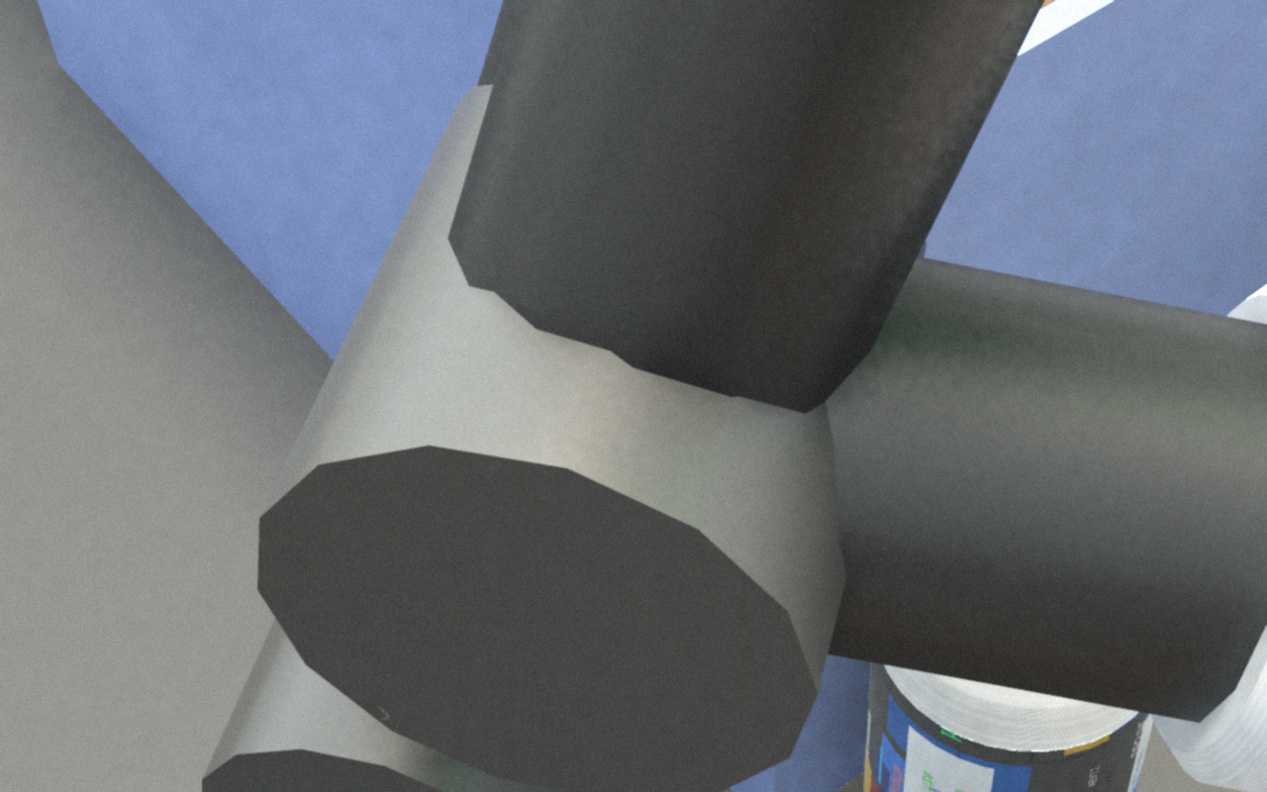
Compared with pixel (850, 765), is pixel (1257, 767) farther from the camera?
a: No
b: Yes
-> a
Need to know the nearer one: pixel (225, 252) or pixel (329, 244).
a: pixel (225, 252)
b: pixel (329, 244)
-> b
Where along the depth axis is pixel (379, 493), counting from the camera?
a: 100.4 cm
b: 58.7 cm
c: 20.0 cm
d: 34.3 cm
-> c
So how far is pixel (379, 493) from pixel (225, 252)?
a: 32.9 cm
b: 49.2 cm
-> b
Find the depth of pixel (1002, 750).
a: 42.5 cm
b: 70.9 cm
c: 15.2 cm
d: 25.4 cm
-> a
